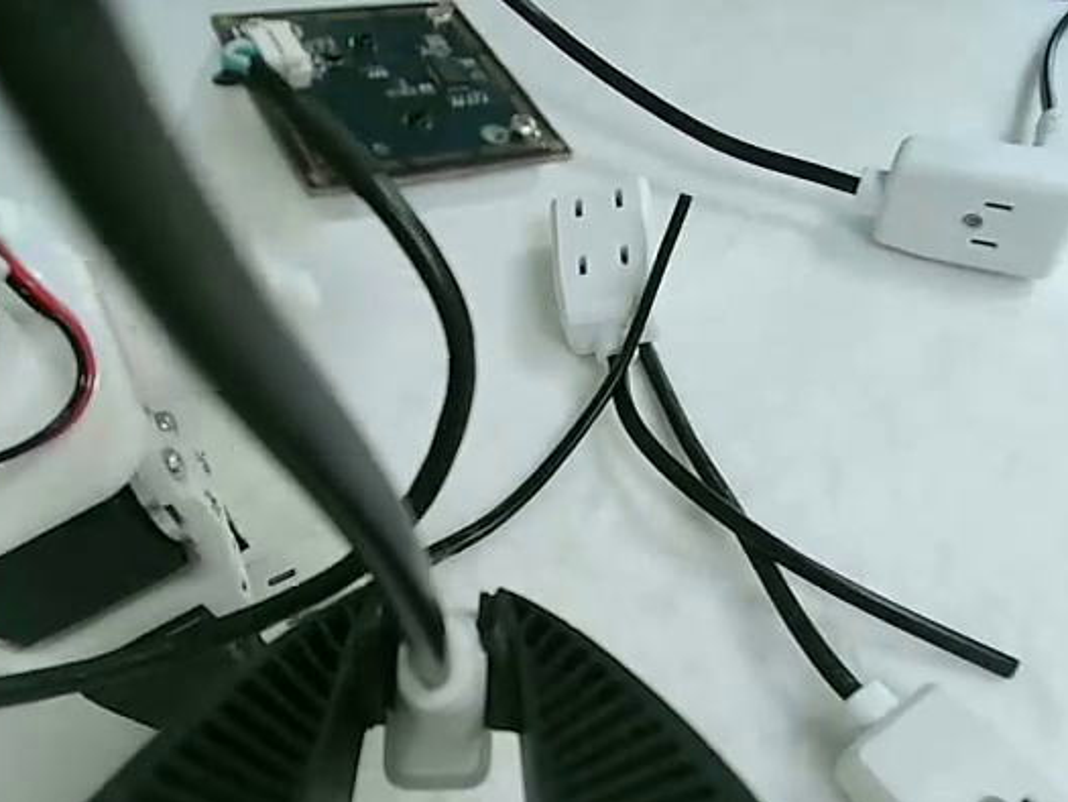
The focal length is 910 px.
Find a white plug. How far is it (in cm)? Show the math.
Position in the image: (432, 739)
Edge pixels: (395, 701), (485, 701)
Apparent size = 485 - 395 = 90 px
Physical size ≈ 1.2 cm
Depth = focal length * physical size / apparent size = 910 * 1.2 / 90 = 12.1 cm
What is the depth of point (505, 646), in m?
0.122
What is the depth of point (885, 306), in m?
0.262
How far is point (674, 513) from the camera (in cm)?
23.2
